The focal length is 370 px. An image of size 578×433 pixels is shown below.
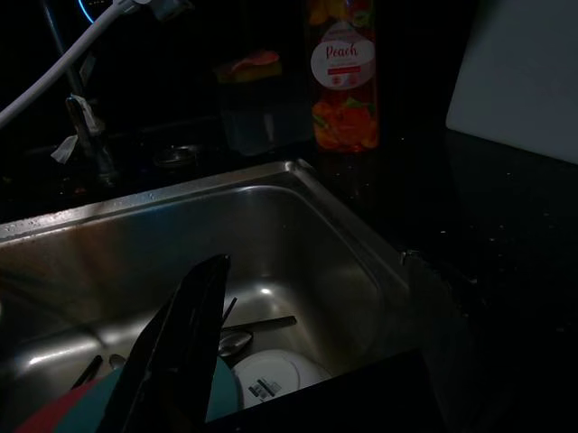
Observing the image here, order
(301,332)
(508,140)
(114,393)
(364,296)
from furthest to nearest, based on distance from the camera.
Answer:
(301,332)
(508,140)
(364,296)
(114,393)

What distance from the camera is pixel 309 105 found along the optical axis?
0.561 metres

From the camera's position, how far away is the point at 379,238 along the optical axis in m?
0.332

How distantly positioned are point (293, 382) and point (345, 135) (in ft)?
1.014

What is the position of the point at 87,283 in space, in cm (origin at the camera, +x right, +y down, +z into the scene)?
(-28.9, 11.3, 52.7)

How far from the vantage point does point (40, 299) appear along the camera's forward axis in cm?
51.4

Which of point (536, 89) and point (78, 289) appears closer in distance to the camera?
point (536, 89)

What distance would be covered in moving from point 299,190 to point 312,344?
0.206 metres

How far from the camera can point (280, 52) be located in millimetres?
583

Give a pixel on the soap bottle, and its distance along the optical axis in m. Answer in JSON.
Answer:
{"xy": [343, 78], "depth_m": 0.452}

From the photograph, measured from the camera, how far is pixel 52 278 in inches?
20.06

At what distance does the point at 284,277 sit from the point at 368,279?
260mm

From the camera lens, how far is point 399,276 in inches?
11.58

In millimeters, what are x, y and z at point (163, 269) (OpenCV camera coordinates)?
(-186, 95, 551)

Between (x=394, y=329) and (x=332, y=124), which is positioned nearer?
(x=394, y=329)

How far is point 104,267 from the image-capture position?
526 mm

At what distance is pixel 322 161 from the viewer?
49.7 centimetres

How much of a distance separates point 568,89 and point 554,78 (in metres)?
0.022
